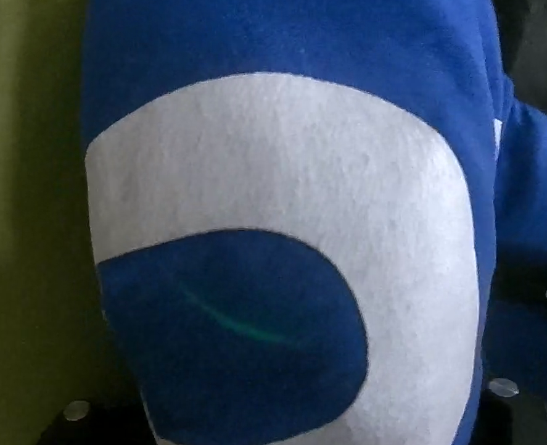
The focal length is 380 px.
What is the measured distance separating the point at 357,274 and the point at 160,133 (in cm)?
4.0

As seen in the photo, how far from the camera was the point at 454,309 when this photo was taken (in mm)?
61

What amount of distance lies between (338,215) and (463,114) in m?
0.03

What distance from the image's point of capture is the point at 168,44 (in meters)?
0.06

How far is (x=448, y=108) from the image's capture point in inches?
2.45

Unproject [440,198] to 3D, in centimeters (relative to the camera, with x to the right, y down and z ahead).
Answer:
(2.8, -0.4, 6.0)

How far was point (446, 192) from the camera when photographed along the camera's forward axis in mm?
60

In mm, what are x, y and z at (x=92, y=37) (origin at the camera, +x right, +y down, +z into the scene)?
(-41, -39, 69)

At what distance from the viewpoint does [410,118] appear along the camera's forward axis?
2.35 inches

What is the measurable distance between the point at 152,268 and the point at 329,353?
3.3 centimetres

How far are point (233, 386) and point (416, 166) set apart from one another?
0.05 metres

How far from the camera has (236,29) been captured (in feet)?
0.19

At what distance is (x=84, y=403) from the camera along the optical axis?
0.262 ft

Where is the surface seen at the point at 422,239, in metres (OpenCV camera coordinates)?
(0.024, 0.003, 0.059)

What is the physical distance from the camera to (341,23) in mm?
59

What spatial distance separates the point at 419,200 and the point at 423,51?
2.9cm

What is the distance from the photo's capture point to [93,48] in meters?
0.07

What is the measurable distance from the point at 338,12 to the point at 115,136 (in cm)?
4.6
